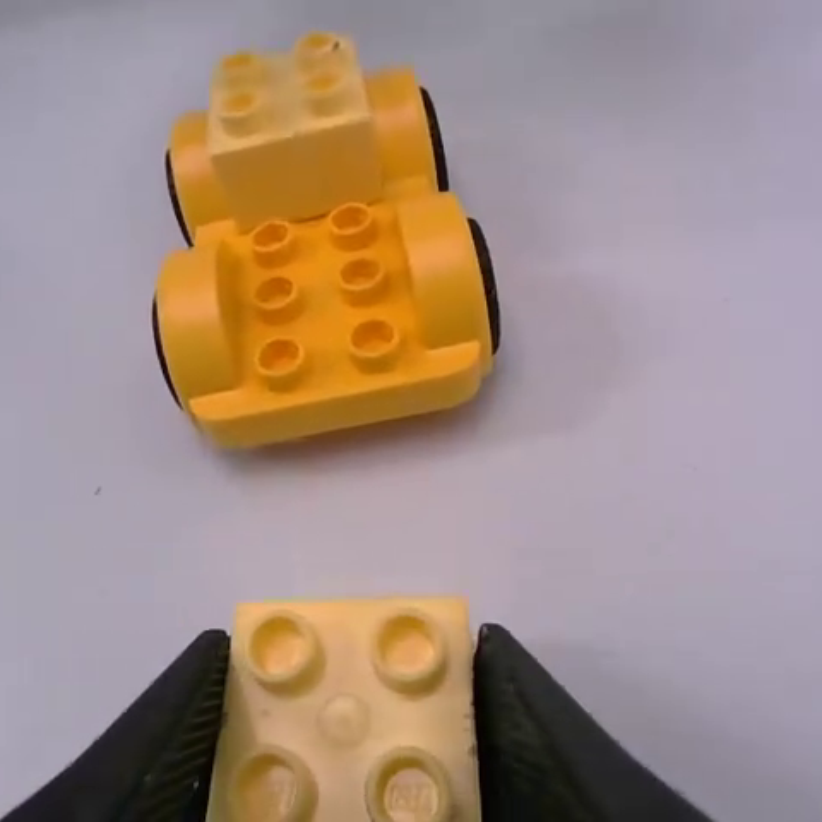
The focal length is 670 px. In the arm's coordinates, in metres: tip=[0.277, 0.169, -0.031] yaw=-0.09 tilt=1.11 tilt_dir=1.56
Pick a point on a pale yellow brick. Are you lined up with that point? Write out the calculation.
Pale yellow brick: at (295, 146)
Spot straight below the gripper: (352, 665)
Error right in the picture ~ -0.005 m
Error up in the picture ~ 0.088 m
Picture right, in the arm's axes = (cos(yaw), sin(yaw)) = (cos(-0.09), sin(-0.09)) = (0.996, -0.090)
Picture up, in the arm's axes = (-sin(yaw), cos(yaw)) = (0.090, 0.996)
Move = error right * picture right + error up * picture up = -0.005 * (0.996, -0.090) + 0.088 * (0.090, 0.996) = (0.003, 0.088) m
Goal = tip + move = (0.277, 0.169) + (0.003, 0.088) = (0.280, 0.257) m
Distance to move = sqrt(0.003**2 + 0.088**2) = 0.088 m
Lined up (within 0.02 m)? 0.088 >= 0.02, so no
